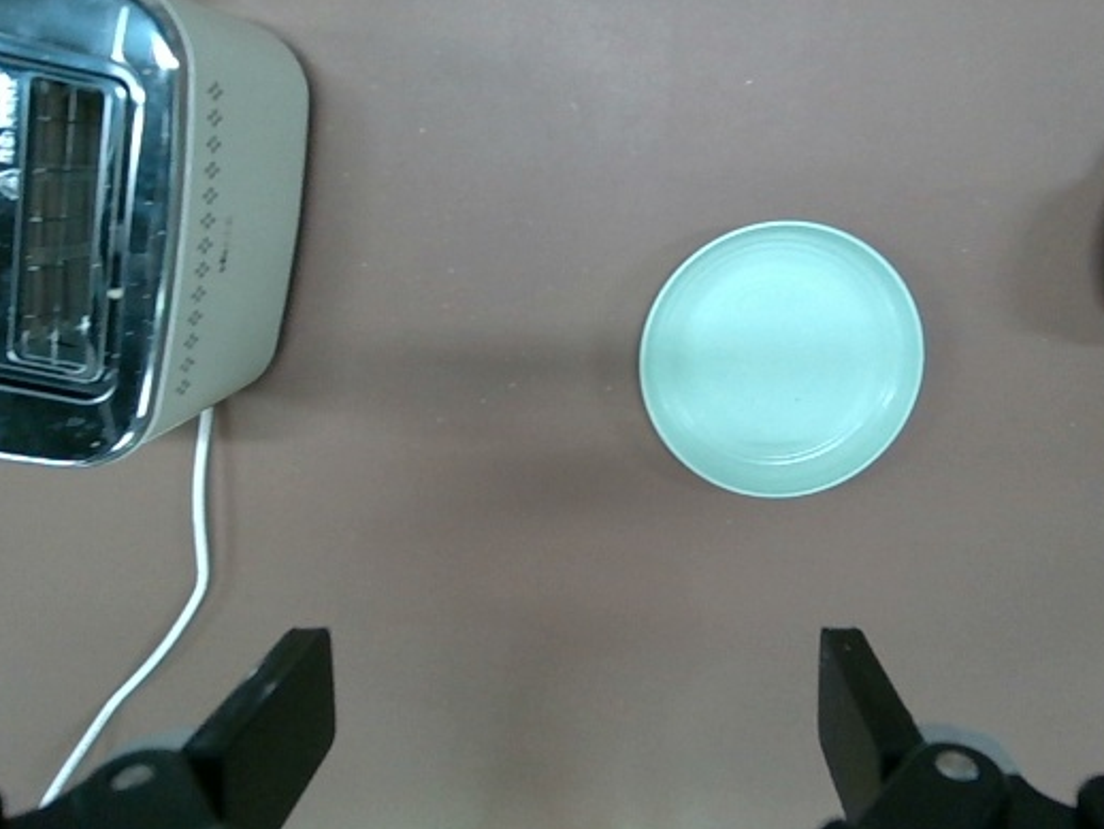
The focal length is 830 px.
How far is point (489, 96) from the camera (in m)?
0.56
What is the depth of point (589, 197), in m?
0.58
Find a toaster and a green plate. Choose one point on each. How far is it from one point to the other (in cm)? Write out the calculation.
Toaster: at (124, 122), depth ≈ 38.6 cm
Green plate: at (783, 335), depth ≈ 59.2 cm
Difference across the image ≈ 36.2 cm
Depth difference = 59.2 − 38.6 = 20.6 cm
Distance = √(difference across the image² + depth difference²) = √(36.2² + 20.6²) = 41.7 cm
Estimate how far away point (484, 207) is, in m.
0.58
